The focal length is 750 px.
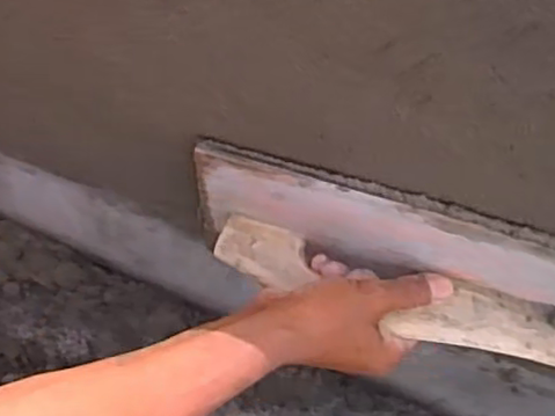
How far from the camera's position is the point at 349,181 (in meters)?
0.505

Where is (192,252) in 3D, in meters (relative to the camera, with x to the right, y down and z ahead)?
(-0.082, 0.042, 0.720)

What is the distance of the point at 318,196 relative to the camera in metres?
0.517

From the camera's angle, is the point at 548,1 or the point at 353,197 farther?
the point at 353,197

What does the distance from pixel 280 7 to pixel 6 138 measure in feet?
1.133

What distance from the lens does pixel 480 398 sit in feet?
2.573

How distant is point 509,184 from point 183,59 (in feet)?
0.662

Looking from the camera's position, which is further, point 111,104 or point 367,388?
point 367,388

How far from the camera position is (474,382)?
2.479 feet

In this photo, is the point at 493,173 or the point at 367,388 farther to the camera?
the point at 367,388

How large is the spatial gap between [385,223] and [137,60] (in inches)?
7.79

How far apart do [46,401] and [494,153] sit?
0.277 metres

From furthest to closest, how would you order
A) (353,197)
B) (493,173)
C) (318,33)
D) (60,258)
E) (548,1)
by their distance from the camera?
(60,258)
(353,197)
(493,173)
(318,33)
(548,1)

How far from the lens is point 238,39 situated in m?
0.421

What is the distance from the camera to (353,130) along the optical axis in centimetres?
46.0

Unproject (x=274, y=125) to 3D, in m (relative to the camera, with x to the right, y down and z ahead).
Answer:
(-0.003, -0.053, 0.483)

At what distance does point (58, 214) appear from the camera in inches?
29.66

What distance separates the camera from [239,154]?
0.514 m

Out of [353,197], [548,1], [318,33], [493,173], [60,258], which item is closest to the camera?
[548,1]

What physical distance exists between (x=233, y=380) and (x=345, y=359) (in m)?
0.093

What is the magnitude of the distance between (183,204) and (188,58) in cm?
19.2

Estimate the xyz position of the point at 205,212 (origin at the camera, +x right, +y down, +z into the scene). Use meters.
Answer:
(-0.058, 0.004, 0.600)

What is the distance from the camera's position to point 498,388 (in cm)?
74.0
